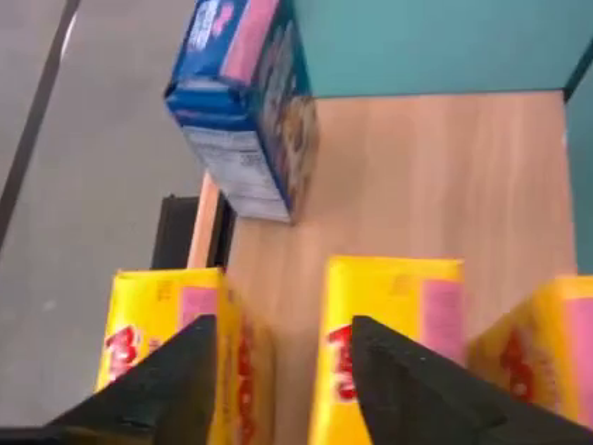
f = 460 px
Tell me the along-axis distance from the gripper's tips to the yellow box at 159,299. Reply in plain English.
The approach-axis offset between the TCP and the yellow box at 159,299 is 1.9 inches.

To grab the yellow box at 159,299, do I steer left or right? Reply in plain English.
To bring the tool in line with the yellow box at 159,299, nudge it left.

